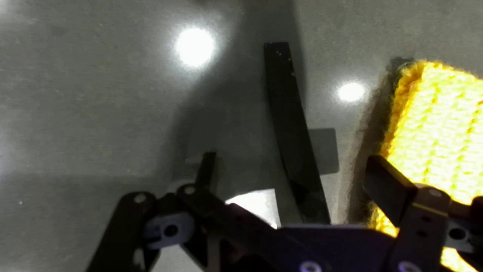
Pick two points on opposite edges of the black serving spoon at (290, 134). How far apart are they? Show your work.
True size ≈ 2.0 cm
Opposite edges: (275, 138), (308, 130)
Size in the image = √((308 - 275)² + (138 - 130)²) = 34 px
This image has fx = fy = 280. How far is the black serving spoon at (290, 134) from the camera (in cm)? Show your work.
Depth = focal length × true size / size in the image = 280 × 2.0 / 34 = 16.5 cm
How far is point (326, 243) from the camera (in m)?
0.09
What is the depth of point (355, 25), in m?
0.18
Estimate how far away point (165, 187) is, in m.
0.16
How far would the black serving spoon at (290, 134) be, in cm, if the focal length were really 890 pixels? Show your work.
Depth = focal length × true size / size in the image = 890 × 2.0 / 34 = 52.4 cm
